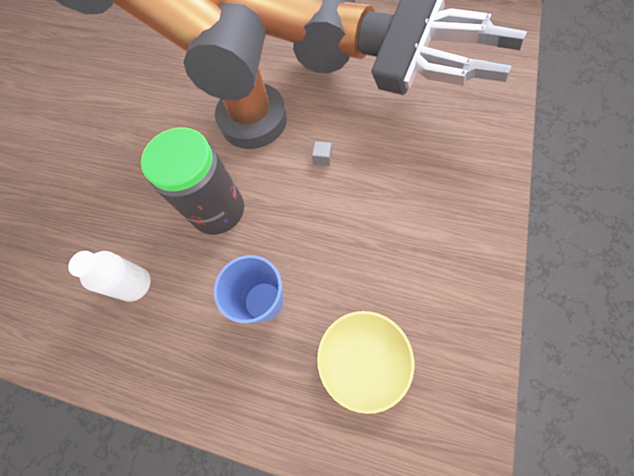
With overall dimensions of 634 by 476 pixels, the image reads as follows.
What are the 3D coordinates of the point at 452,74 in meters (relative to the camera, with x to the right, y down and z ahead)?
(0.174, -0.211, 0.432)

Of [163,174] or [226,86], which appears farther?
[226,86]

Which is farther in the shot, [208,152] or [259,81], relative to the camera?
[259,81]

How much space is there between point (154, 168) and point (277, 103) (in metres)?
0.249

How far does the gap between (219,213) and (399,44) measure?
0.331 m

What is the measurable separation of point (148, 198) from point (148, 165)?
178mm

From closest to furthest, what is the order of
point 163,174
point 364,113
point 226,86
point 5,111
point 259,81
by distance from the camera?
point 163,174 → point 226,86 → point 259,81 → point 364,113 → point 5,111

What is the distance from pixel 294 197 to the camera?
0.525 meters

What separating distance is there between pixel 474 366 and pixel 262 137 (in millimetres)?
446

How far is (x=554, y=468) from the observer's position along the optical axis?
1.119 m

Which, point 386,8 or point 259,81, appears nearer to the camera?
point 259,81

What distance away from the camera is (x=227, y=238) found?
1.668 ft

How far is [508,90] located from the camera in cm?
57.0

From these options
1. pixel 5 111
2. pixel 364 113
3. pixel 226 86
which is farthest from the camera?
pixel 5 111

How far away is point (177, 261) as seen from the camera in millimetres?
501

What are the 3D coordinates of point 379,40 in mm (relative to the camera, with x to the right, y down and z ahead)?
(86, -274, 466)

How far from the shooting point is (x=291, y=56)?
63.2 centimetres

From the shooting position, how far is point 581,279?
4.362 feet

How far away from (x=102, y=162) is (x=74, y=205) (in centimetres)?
8.6

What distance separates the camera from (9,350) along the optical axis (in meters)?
0.470

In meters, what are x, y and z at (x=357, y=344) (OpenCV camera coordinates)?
(0.052, 0.139, 0.438)

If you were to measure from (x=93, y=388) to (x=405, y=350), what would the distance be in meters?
0.411

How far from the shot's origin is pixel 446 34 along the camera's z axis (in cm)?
45.0
